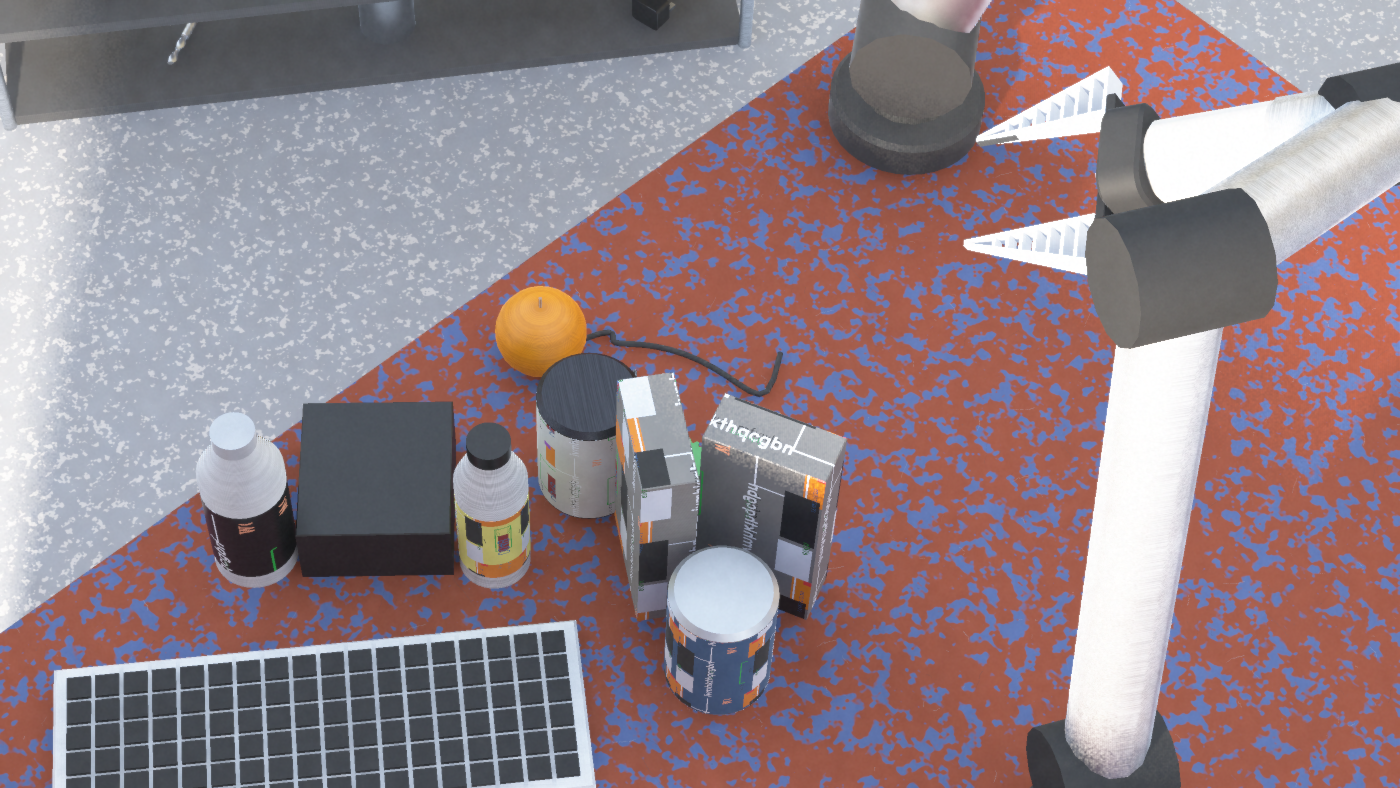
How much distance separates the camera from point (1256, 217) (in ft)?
4.216

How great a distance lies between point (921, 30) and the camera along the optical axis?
1930 mm

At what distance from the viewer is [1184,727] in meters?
1.775

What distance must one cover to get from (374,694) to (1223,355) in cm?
69.4

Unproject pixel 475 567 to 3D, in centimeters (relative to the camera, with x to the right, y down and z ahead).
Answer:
(-15.7, 12.1, 179.9)

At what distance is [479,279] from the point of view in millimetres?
2860

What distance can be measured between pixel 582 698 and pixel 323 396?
3.540 feet

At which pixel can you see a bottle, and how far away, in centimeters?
(492, 509), 173.1 centimeters

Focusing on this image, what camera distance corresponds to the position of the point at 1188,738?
5.806ft

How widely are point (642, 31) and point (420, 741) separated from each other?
1.491 metres

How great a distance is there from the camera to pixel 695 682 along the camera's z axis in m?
1.732

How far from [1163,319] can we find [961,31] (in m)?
0.709

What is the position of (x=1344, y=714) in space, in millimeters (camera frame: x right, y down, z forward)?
(448, 223, 1785)

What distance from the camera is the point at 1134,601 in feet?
4.769

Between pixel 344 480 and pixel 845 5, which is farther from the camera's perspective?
pixel 845 5

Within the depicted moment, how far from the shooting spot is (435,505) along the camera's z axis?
178.8 centimetres

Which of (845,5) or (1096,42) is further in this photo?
(845,5)

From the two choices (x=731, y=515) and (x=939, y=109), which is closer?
(x=731, y=515)
